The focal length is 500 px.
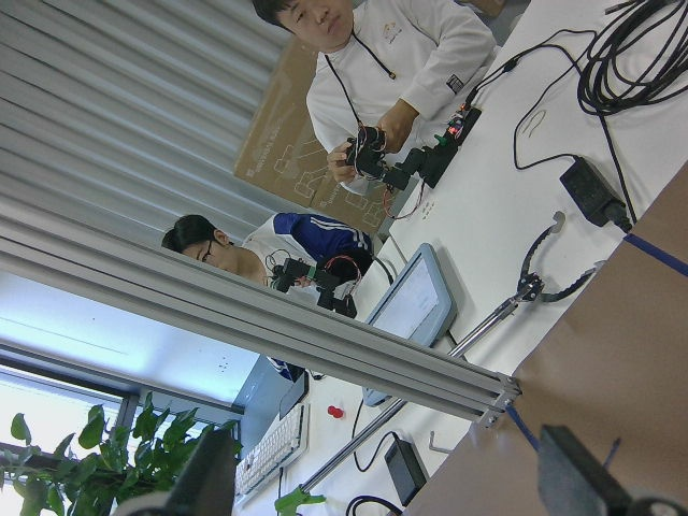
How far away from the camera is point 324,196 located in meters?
2.999

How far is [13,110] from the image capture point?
2.978m

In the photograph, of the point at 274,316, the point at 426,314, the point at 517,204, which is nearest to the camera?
the point at 274,316

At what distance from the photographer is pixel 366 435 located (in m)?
0.893

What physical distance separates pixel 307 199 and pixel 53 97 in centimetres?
165.8

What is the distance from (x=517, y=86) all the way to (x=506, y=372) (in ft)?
1.902

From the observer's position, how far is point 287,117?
9.191 feet

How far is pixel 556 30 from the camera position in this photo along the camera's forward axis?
94.5 centimetres

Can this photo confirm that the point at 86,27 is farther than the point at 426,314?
Yes

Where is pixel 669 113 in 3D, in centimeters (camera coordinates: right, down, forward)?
(42.2, -18.9, 65.1)

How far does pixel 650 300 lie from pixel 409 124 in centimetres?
91.6

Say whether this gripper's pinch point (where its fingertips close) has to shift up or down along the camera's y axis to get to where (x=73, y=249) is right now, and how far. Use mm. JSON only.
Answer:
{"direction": "up", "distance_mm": 65}

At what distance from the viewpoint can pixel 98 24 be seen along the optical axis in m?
2.866

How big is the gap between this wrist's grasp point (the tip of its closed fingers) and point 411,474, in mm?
702

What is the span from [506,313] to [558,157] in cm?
27.3

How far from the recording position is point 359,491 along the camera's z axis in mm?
943

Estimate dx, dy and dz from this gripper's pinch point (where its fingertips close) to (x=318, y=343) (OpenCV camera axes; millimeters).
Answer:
(-40, 29, 346)

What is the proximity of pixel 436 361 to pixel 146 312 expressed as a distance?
0.305 m

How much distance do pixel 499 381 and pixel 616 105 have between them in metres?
0.446

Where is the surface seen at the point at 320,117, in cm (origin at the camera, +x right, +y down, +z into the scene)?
(-7.6, -42.0, 149.5)

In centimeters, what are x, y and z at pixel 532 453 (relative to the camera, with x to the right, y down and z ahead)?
(20.5, 21.5, 55.0)

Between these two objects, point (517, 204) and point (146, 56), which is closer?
point (517, 204)

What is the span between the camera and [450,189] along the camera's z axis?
1072mm

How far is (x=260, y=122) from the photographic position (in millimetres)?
2790

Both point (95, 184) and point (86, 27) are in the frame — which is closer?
point (86, 27)

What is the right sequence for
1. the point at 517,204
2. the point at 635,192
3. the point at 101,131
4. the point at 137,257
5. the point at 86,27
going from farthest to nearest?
the point at 101,131 → the point at 86,27 → the point at 517,204 → the point at 635,192 → the point at 137,257

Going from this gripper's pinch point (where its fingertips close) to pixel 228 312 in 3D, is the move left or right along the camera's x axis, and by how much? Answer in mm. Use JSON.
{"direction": "left", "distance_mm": 123}
